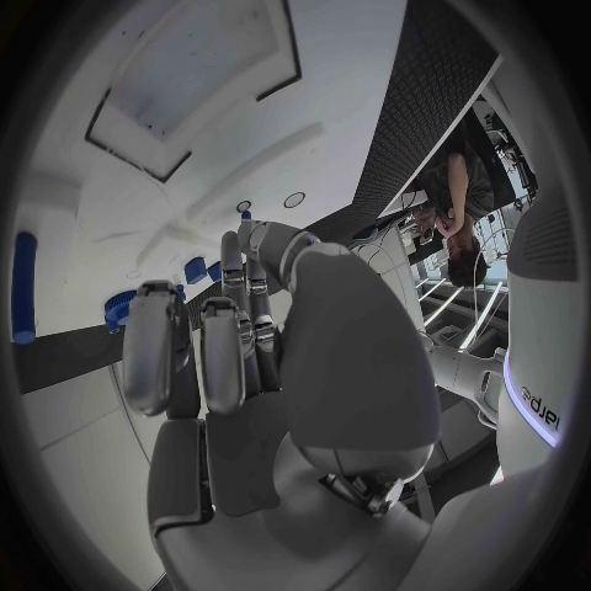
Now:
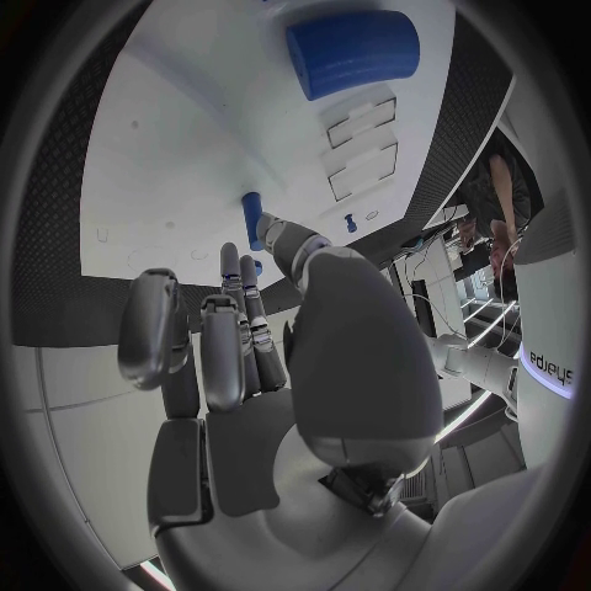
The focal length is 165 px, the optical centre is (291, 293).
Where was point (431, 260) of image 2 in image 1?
[386, 249]
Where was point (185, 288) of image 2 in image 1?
[76, 332]
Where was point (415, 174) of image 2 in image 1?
[366, 121]
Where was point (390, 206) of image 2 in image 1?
[326, 184]
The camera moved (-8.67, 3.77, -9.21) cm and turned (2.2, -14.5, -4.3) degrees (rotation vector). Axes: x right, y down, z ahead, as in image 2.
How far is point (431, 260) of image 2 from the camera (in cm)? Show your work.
Match in image 1: (386, 249)
Lens distortion: too large to triangulate
Depth by eye ≈ 105.1 cm
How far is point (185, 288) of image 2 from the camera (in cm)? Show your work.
Match in image 1: (76, 332)
Lens distortion: too large to triangulate
Depth by eye ≈ 28.8 cm
